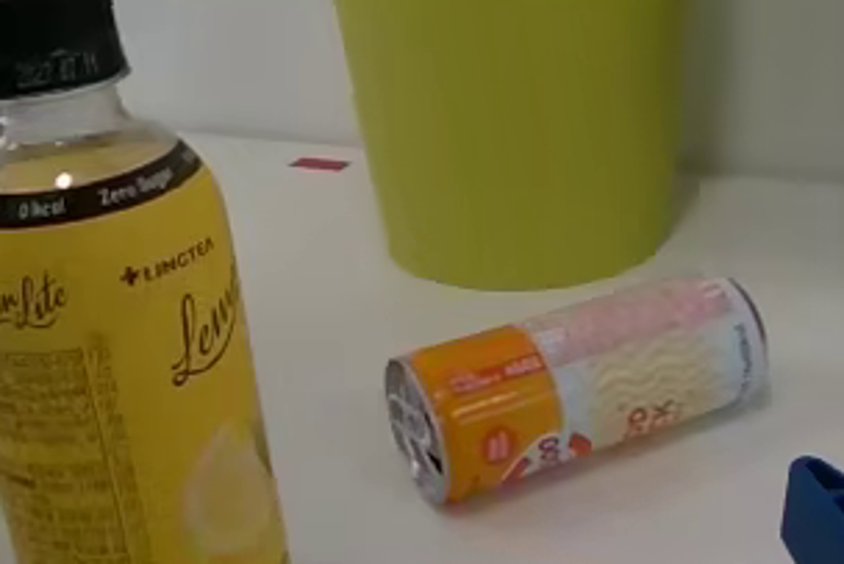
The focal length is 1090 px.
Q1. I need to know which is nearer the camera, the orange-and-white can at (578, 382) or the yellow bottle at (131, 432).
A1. the yellow bottle

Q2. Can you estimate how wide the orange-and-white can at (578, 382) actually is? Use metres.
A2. around 0.051m

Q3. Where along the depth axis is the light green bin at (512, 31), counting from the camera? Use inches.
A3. around 19.3in

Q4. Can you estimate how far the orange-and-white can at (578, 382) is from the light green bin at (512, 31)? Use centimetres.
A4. around 18.0cm

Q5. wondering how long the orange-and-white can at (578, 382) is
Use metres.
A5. around 0.140m

